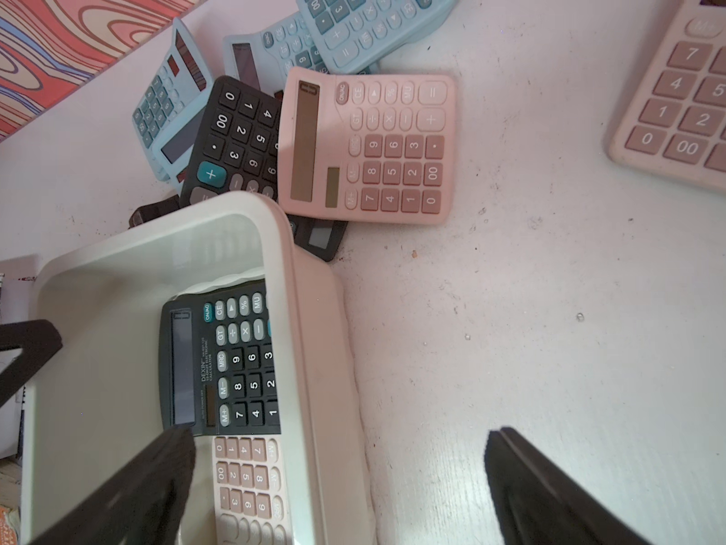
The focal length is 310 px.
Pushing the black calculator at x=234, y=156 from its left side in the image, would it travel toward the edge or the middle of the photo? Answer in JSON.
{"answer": "the middle"}
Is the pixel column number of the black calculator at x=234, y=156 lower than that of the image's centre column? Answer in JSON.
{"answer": "yes"}
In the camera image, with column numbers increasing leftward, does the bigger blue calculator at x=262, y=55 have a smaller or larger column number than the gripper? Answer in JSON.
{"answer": "larger"}
